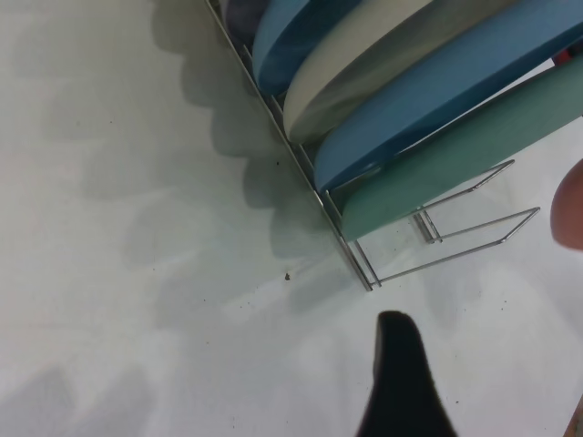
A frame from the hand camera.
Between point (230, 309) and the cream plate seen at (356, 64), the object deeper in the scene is point (230, 309).
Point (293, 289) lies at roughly 13 inches from the camera.
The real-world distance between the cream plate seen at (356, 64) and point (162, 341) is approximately 6 inches.
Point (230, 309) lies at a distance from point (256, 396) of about 2 inches.
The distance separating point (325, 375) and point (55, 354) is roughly 6 inches.
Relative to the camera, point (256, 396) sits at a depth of 12 inches.
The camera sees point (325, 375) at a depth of 13 inches.
